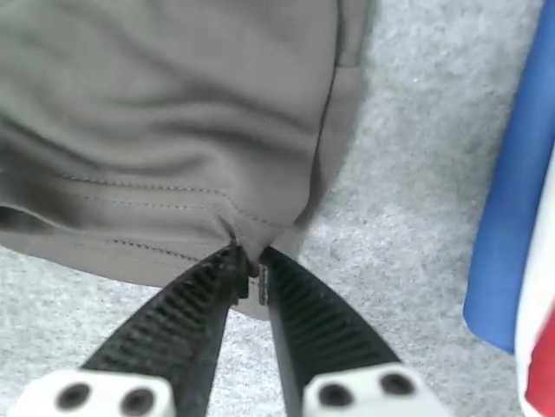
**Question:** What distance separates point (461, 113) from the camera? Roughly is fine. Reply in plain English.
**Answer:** About 12 centimeters from the camera.

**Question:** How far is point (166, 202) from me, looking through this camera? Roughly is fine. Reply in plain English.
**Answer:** Roughly 14 centimeters from the viewpoint.

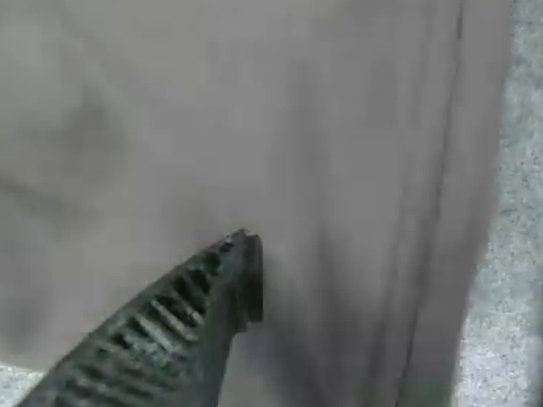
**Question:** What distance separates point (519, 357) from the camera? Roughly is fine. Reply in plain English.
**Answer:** About 28 centimeters from the camera.

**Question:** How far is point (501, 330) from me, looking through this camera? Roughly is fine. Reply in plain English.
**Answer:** Roughly 27 centimeters from the viewpoint.

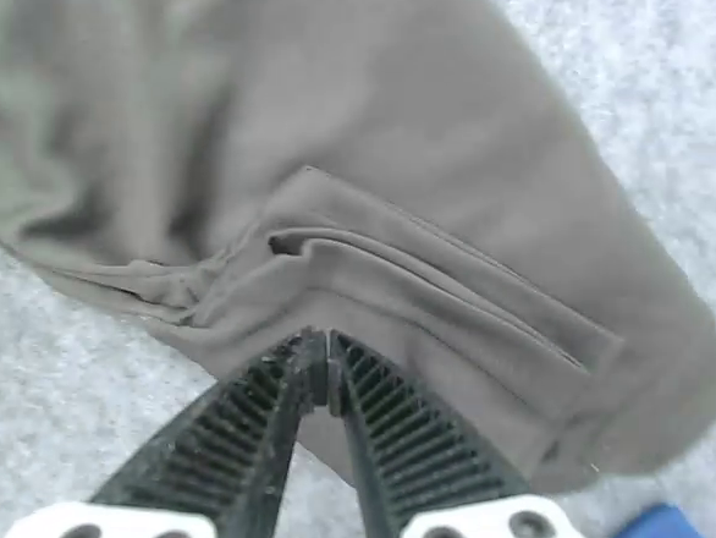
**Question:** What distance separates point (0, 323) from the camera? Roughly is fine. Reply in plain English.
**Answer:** About 17 centimeters from the camera.

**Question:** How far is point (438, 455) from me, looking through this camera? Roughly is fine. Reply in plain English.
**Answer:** Roughly 9 centimeters from the viewpoint.

